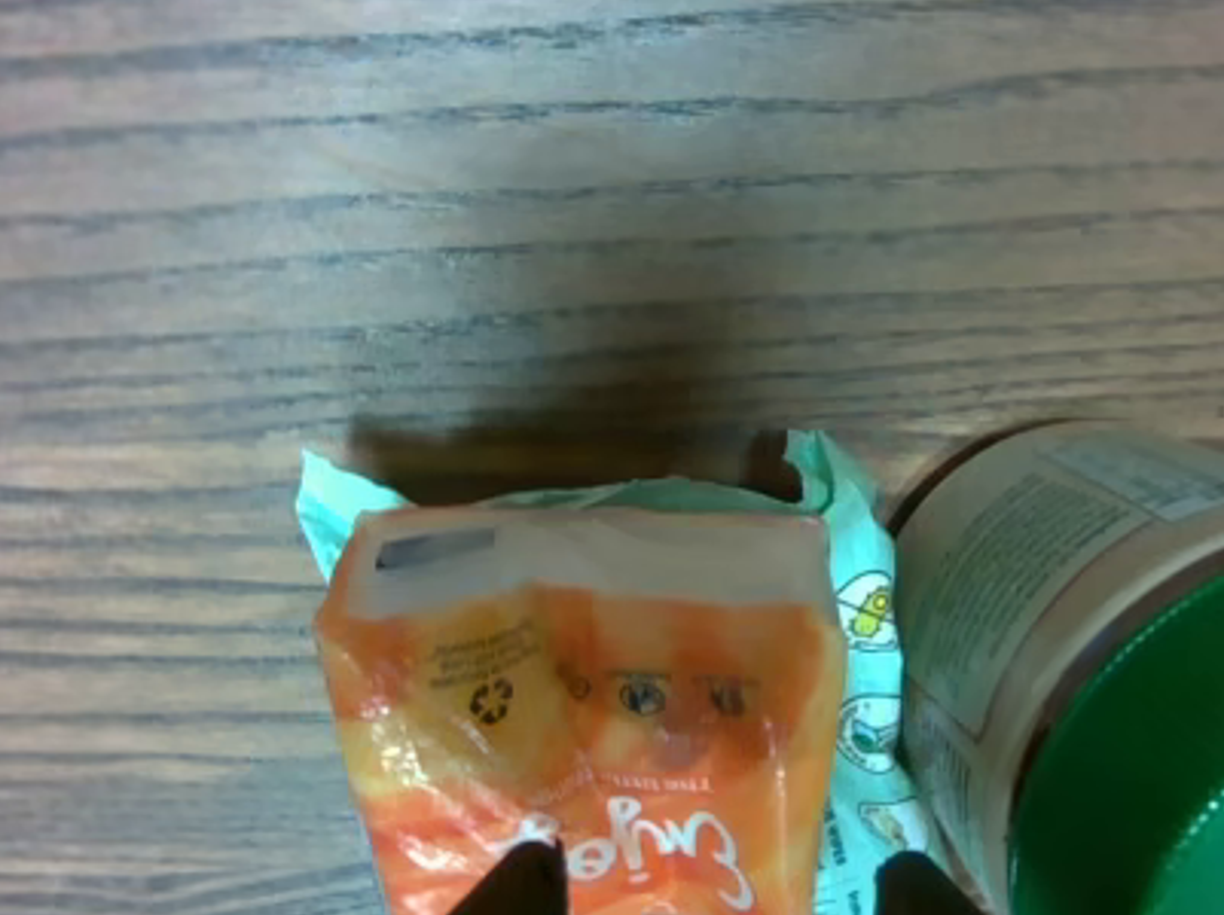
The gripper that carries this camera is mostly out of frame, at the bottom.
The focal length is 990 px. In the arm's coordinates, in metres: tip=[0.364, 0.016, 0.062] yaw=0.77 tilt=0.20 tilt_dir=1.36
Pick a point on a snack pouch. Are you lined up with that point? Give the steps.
Snack pouch: pixel (587, 657)
Where the gripper would land: (662, 622)
Gap right in the picture ~ -0.012 m
Gap up in the picture ~ 0.019 m, ignoring height (the point only appears below the landing spot because of the viewpoint)
Picture right, in the arm's axes = (cos(yaw), sin(yaw)) = (cos(0.77), sin(0.77)) = (0.718, 0.696)
Picture up, in the arm's axes = (-sin(yaw), cos(yaw)) = (-0.696, 0.718)
Move = gap right * picture right + gap up * picture up = -0.012 * (0.718, 0.696) + 0.019 * (-0.696, 0.718) = (-0.022, 0.005) m
Goal = tip + move = (0.364, 0.016) + (-0.022, 0.005) = (0.342, 0.021) m
Distance to move = sqrt((-0.022)**2 + 0.005**2) = 0.023 m
Lined up (within 0.02 m)? 0.023 >= 0.02, so no
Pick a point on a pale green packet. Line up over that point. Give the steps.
Pale green packet: pixel (877, 818)
Where the gripper would land: (662, 622)
Gap right in the picture ~ 0.027 m
Gap up in the picture ~ -0.019 m
Picture right, in the arm's axes = (cos(yaw), sin(yaw)) = (cos(0.77), sin(0.77)) = (0.718, 0.696)
Picture up, in the arm's axes = (-sin(yaw), cos(yaw)) = (-0.696, 0.718)
Move = gap right * picture right + gap up * picture up = 0.027 * (0.718, 0.696) + (-0.019) * (-0.696, 0.718) = (0.033, 0.005) m
Goal = tip + move = (0.364, 0.016) + (0.033, 0.005) = (0.397, 0.021) m
Distance to move = sqrt(0.033**2 + 0.005**2) = 0.033 m
Lined up to begin with (within 0.02 m)? 0.033 >= 0.02, so no
